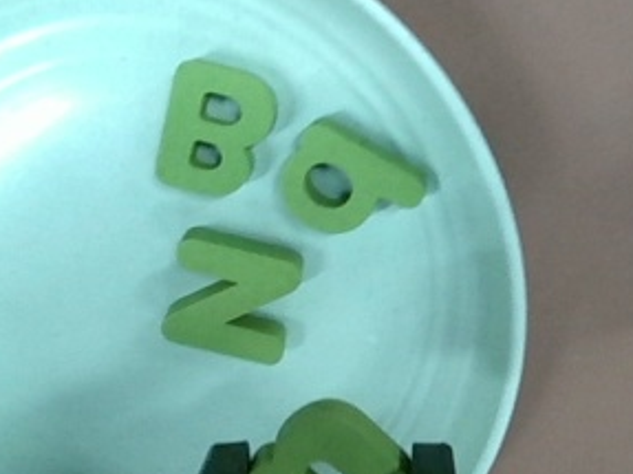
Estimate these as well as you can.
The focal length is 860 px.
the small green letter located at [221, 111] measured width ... 2.2 cm.
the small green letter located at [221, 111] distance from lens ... 20.4 cm.
